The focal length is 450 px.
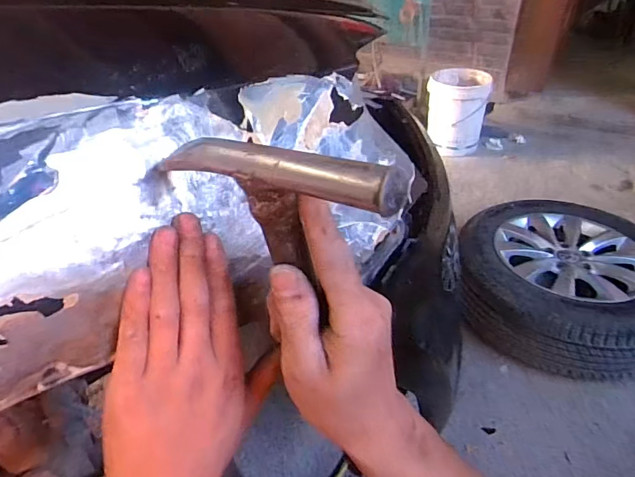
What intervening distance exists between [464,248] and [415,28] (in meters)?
1.38

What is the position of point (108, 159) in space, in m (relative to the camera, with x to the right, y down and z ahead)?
(-0.117, -0.044, 0.252)

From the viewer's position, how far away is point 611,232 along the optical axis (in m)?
1.35

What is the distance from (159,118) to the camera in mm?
270

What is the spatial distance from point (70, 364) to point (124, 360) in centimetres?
2.9

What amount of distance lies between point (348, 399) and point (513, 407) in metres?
1.11

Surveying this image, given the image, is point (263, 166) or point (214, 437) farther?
point (214, 437)

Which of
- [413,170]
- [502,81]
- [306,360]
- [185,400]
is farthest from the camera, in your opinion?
[502,81]

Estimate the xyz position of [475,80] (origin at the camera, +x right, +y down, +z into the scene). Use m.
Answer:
(0.782, -0.778, 2.180)

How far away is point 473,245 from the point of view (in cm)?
138.3

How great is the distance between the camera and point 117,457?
251 mm

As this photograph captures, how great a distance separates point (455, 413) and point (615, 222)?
0.82 metres

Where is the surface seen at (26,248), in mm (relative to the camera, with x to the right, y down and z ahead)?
(-144, 5, 224)

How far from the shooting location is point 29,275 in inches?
8.81

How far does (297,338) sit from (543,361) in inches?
46.28

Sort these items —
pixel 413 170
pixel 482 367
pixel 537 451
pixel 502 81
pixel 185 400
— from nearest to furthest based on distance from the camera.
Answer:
pixel 185 400 → pixel 413 170 → pixel 537 451 → pixel 482 367 → pixel 502 81

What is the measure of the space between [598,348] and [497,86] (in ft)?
5.86

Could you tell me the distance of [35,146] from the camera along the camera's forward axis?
230 millimetres

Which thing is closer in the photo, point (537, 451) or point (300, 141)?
point (300, 141)

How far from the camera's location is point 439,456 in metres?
0.28

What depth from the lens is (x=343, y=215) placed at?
375mm

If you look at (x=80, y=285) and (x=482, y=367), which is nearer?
(x=80, y=285)

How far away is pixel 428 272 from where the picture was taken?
29.73 inches
